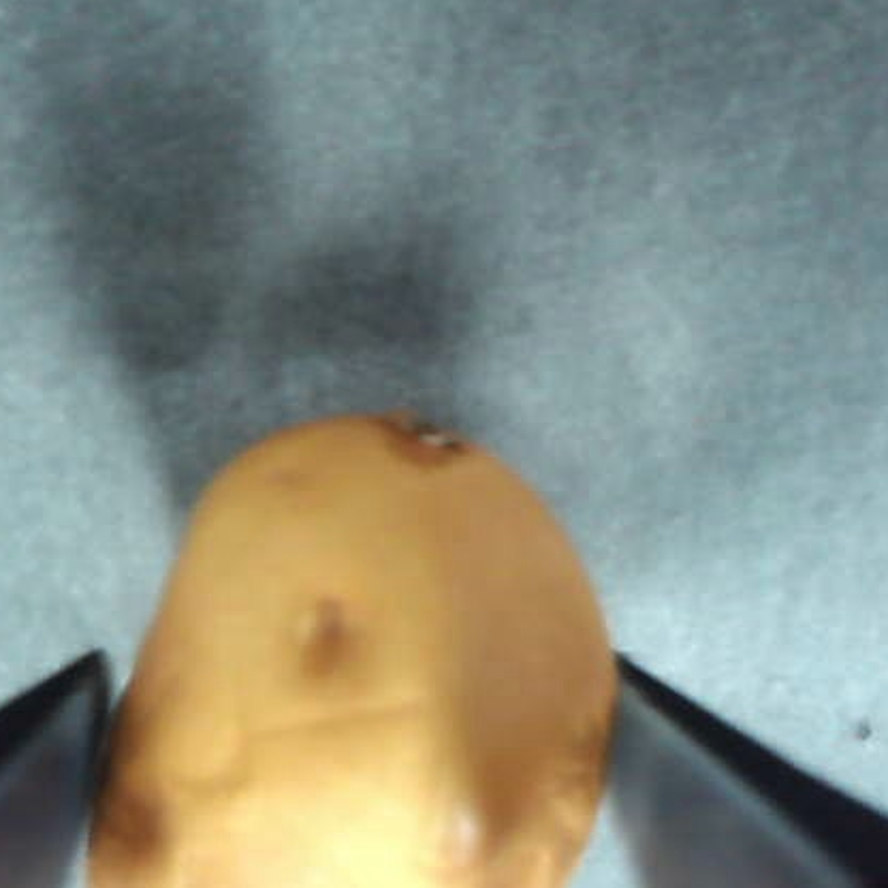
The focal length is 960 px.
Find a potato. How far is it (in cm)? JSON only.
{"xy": [351, 707], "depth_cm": 9.5}
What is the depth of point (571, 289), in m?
0.131
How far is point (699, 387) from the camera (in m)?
0.136
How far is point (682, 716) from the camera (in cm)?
11.1
